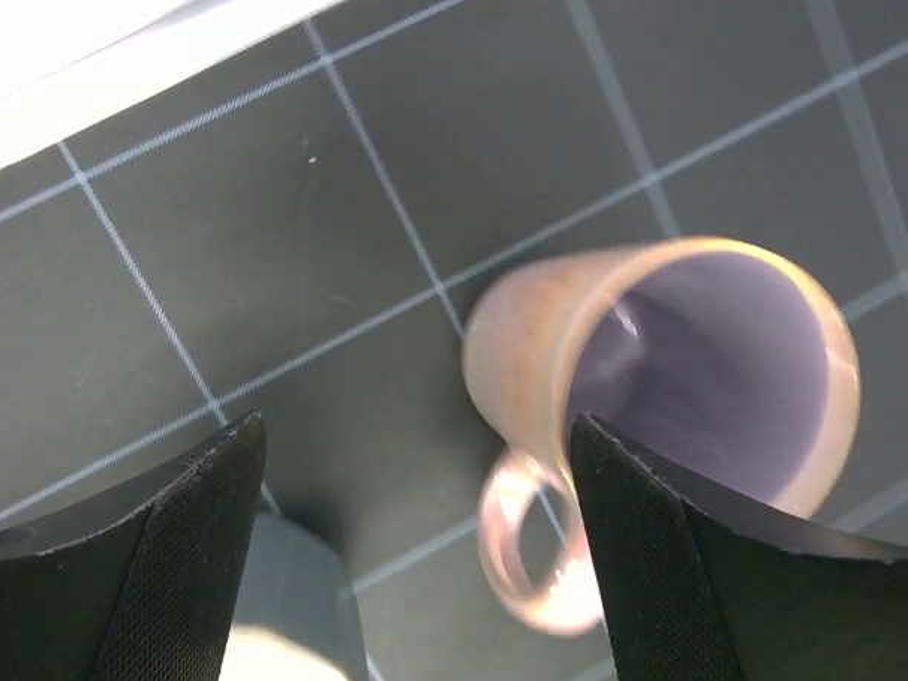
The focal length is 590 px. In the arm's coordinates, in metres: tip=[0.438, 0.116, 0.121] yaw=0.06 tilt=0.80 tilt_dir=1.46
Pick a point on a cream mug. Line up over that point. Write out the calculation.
Cream mug: at (755, 355)
Where the gripper would land: (375, 381)
Gap right in the image ~ 0.109 m
Gap up in the image ~ 0.016 m
Image right, in the arm's axes = (cos(yaw), sin(yaw)) = (cos(0.06), sin(0.06)) = (0.998, 0.060)
Image up, in the arm's axes = (-sin(yaw), cos(yaw)) = (-0.060, 0.998)
Move = gap right * image right + gap up * image up = 0.109 * (0.998, 0.060) + 0.016 * (-0.060, 0.998) = (0.108, 0.023) m
New position = tip + move = (0.438, 0.116) + (0.108, 0.023) = (0.546, 0.139) m
Length of the move = sqrt(0.108**2 + 0.023**2) = 0.110 m
Lined up already (within 0.02 m)? 0.110 >= 0.02, so no
